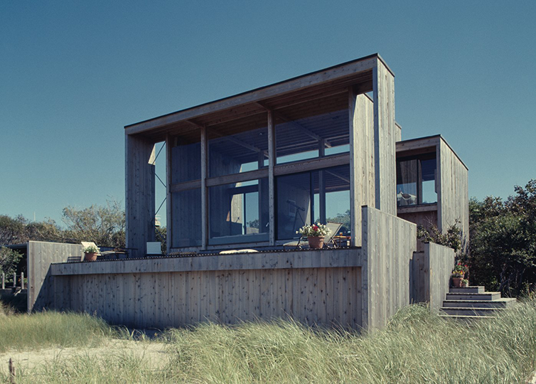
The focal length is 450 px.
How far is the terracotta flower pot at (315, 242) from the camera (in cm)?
854.7
